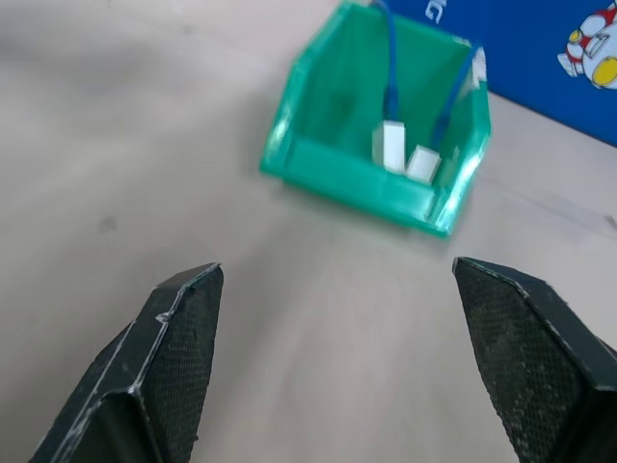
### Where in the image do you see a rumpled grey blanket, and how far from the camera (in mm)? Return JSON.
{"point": null, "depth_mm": null}

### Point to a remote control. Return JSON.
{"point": null}

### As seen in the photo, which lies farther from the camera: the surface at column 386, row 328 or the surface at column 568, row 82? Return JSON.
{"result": "surface at column 568, row 82"}

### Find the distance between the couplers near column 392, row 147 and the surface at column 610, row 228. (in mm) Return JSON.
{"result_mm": 193}

